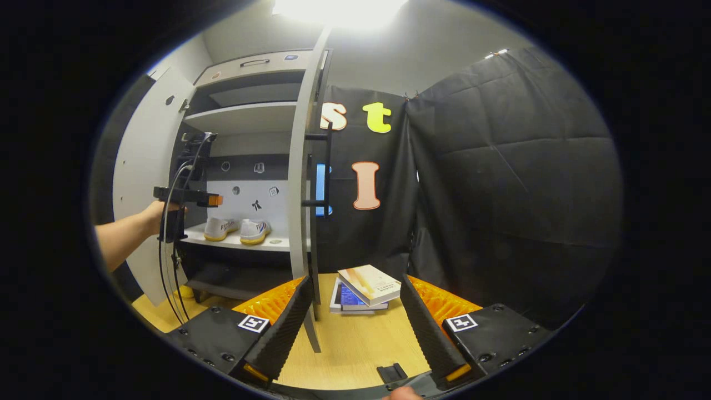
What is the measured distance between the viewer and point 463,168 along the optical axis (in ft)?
2.163

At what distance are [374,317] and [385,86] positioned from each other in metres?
1.537

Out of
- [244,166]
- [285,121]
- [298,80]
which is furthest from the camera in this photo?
[244,166]

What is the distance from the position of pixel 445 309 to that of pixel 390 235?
102.5 cm

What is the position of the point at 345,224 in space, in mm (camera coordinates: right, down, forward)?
(-60, 130, 1009)

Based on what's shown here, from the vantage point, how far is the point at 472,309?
7.5 cm

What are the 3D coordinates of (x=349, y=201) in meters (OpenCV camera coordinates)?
(-0.034, -0.014, 1.007)

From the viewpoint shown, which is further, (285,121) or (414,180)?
(414,180)

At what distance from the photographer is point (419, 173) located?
1.019 metres

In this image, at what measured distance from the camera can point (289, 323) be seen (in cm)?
8.1

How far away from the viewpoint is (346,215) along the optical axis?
1.006m

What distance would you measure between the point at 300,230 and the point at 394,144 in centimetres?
103.2

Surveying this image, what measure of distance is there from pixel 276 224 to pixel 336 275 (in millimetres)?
482

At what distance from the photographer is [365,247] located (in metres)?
1.054

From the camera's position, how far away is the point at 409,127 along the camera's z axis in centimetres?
105.3

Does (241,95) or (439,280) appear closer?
(241,95)

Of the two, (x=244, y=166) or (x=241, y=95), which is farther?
(x=244, y=166)

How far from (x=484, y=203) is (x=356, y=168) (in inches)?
27.65

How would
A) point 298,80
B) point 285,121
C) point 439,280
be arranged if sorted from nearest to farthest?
point 298,80 → point 285,121 → point 439,280

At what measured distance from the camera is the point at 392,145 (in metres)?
1.056

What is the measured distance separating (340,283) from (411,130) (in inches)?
43.23

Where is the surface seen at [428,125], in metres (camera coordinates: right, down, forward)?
(0.414, -0.504, 0.861)

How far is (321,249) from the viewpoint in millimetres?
972
